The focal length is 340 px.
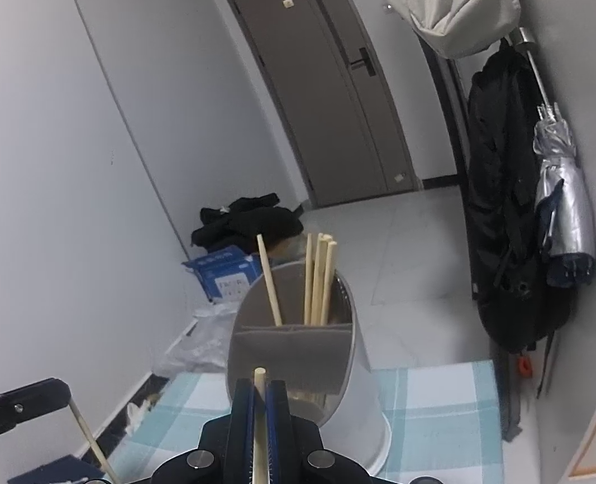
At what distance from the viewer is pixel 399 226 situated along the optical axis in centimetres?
189.6

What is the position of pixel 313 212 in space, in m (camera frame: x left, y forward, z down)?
(-0.120, 2.700, -0.234)

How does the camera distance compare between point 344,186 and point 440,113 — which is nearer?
point 440,113

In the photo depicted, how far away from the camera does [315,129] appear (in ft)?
8.241

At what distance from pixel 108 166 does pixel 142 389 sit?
0.869m

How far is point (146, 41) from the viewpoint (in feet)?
4.825

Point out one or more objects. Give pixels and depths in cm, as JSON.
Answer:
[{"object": "holder", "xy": [362, 405], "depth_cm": 22.6}]

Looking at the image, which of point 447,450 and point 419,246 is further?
point 419,246

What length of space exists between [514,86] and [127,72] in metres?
1.547

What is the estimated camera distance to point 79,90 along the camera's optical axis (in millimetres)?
1074

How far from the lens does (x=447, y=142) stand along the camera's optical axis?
2203 millimetres

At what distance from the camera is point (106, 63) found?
1217 mm

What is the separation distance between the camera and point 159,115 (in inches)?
58.14

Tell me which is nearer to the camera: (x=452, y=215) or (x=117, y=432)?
(x=117, y=432)

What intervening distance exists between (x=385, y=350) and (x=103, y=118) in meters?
1.365

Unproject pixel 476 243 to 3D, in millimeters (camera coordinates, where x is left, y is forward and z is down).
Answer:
(-273, 475, -8)

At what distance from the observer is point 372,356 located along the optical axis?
998 millimetres

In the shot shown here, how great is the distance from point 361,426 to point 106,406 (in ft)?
3.516
